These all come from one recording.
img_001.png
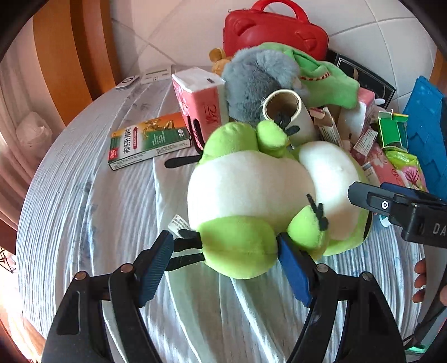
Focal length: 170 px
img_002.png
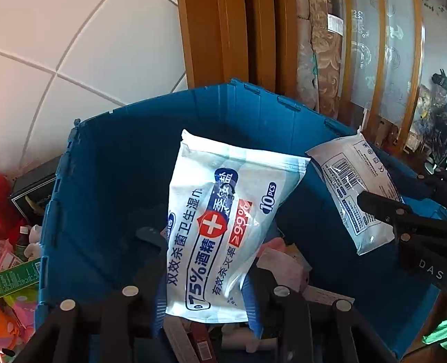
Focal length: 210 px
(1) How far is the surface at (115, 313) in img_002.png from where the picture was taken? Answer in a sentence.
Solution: It's roughly 5.5 centimetres from the lens.
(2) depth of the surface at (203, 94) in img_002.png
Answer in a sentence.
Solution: Its depth is about 49.3 centimetres.
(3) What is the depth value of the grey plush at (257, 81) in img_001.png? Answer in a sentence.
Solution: I'd estimate 15.7 centimetres.
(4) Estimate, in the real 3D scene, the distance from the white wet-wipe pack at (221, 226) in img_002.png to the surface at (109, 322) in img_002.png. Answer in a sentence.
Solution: That's roughly 6.1 centimetres.
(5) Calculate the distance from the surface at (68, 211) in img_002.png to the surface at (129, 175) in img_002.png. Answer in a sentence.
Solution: The distance is about 32.9 centimetres.
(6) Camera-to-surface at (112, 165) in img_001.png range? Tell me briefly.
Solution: Close to 22.8 centimetres.
